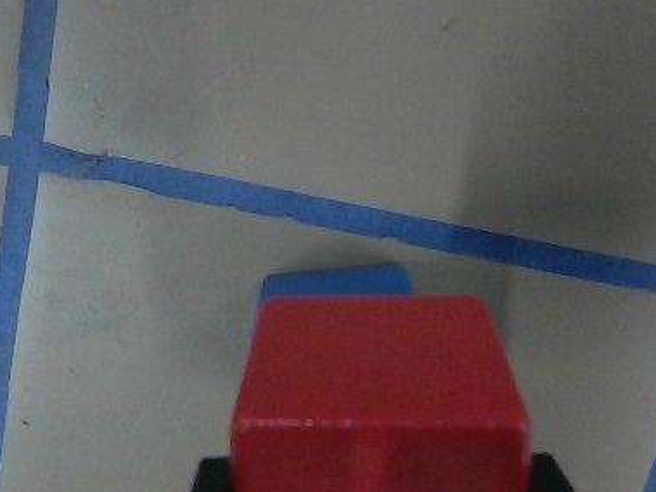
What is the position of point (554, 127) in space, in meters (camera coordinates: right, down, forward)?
(0.073, -0.038, 0.259)

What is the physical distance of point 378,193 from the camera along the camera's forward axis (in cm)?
26.4

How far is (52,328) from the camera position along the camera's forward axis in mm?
275

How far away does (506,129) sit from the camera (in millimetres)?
259

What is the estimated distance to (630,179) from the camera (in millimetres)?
264

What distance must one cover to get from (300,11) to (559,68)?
3.30 inches

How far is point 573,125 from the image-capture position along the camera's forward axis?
0.259m

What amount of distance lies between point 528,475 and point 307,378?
41 mm

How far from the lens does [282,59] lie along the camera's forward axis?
25.1cm

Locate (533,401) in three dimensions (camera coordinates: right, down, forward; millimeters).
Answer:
(72, 54, 286)

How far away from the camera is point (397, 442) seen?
135 mm

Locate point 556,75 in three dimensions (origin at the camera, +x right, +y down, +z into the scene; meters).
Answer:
(0.072, -0.054, 0.254)

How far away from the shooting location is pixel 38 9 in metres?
0.244

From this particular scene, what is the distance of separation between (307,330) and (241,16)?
123 mm

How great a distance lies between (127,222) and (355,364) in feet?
0.451

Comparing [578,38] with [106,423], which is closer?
[578,38]

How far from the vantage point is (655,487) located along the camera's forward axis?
0.297m

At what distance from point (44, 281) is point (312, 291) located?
0.299 ft

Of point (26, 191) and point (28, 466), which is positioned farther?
point (28, 466)

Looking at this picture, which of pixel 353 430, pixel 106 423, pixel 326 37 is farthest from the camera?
pixel 106 423

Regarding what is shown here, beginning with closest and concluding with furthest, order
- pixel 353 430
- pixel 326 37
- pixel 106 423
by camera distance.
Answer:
1. pixel 353 430
2. pixel 326 37
3. pixel 106 423

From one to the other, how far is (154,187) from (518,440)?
16.2 cm

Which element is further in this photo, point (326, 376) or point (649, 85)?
point (649, 85)
